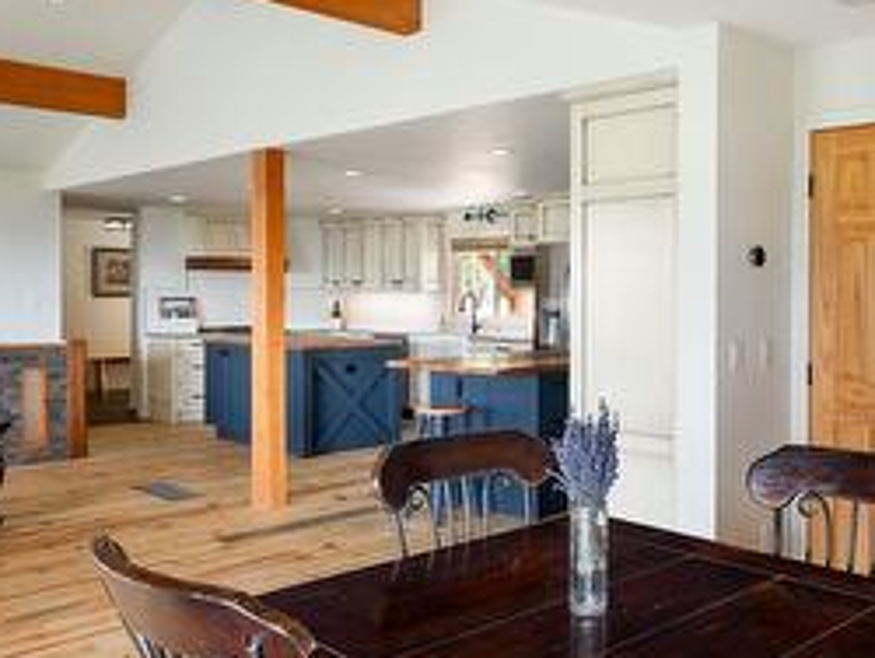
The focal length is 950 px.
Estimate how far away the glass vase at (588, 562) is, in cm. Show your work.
Endpoints: (588, 505), (588, 620)
Real size: about 21.2 cm
Apparent size = 620 - 505 = 115 px
Distance = focal length * real size / apparent size = 950 * 21.2 / 115 = 175.1 cm
